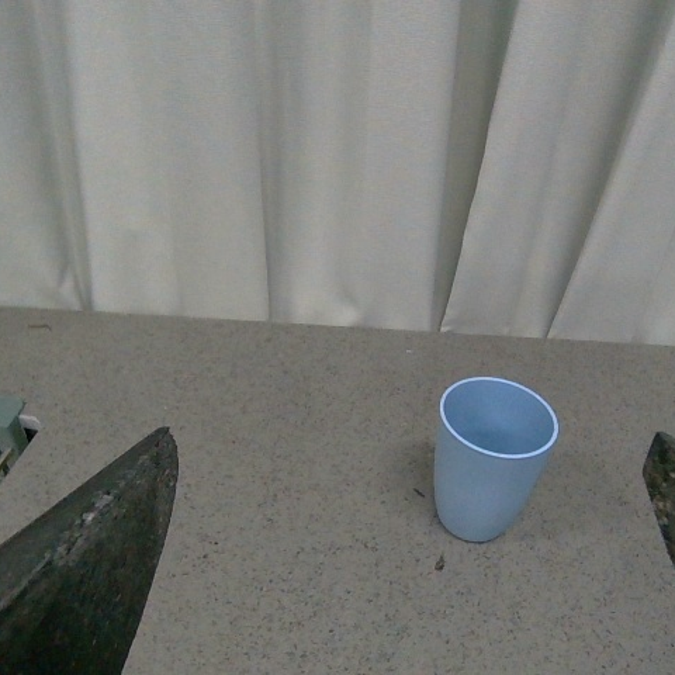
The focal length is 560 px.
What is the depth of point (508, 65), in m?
0.493
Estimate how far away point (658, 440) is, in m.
0.097
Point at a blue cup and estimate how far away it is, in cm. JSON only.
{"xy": [495, 456], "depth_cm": 33.7}
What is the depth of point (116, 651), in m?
0.081
